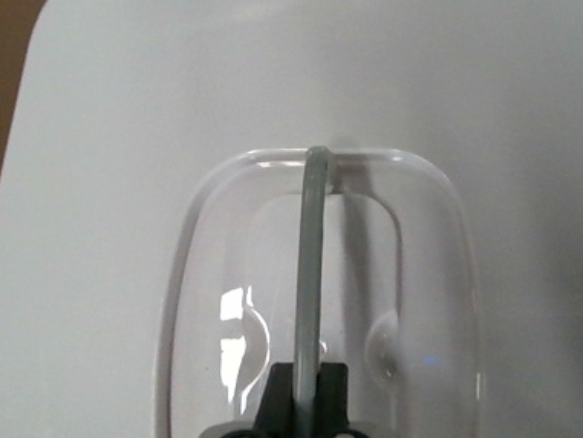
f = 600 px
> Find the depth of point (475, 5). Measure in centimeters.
It's about 20.8 centimeters away.
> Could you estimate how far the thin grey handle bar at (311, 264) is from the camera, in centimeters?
Around 17.3 centimeters.
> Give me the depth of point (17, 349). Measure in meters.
It's about 0.199 meters away.
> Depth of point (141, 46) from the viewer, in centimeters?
About 22.8 centimeters from the camera.
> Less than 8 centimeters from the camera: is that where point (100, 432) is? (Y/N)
N.
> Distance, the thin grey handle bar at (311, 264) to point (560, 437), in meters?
roughly 0.088 meters
